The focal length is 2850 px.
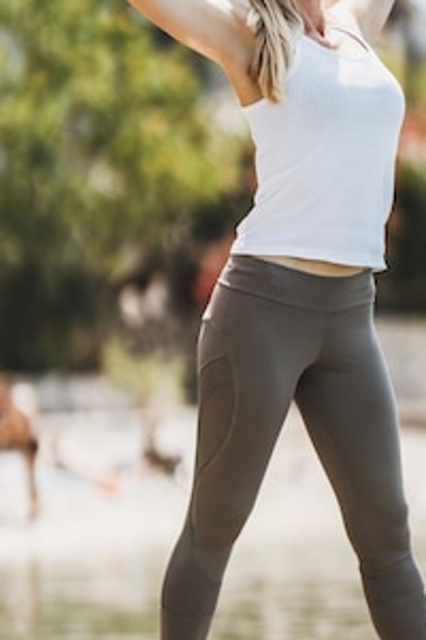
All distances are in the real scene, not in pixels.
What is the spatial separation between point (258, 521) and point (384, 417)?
3013 cm

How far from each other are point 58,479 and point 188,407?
15.8m

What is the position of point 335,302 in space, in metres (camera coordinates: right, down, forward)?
(0.26, -0.04, 6.00)

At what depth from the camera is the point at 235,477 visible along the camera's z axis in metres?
6.02

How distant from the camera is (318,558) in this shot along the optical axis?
2709 cm

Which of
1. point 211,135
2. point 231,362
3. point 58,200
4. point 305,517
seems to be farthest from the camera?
point 211,135

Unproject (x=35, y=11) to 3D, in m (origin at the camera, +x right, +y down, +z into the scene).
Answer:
(-3.31, -5.74, 52.91)

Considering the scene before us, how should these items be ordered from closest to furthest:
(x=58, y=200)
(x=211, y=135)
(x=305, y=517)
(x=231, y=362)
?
(x=231, y=362)
(x=305, y=517)
(x=58, y=200)
(x=211, y=135)

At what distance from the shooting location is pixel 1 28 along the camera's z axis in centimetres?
5249

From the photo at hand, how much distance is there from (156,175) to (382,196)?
5019 centimetres

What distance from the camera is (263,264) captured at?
598 centimetres

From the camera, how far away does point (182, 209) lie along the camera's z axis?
60.4 metres

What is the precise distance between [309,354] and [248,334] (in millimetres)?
142

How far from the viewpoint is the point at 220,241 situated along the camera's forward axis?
62.8 m

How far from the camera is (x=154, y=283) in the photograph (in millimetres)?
63845

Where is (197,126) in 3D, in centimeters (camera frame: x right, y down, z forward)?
(-34, -407, 5987)

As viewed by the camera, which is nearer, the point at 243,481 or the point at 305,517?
the point at 243,481

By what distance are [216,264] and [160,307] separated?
13.5 feet

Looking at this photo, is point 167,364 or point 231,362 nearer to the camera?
point 231,362

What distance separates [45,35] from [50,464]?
1622 cm

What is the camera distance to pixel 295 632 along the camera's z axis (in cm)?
1704

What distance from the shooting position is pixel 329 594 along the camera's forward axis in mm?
20919
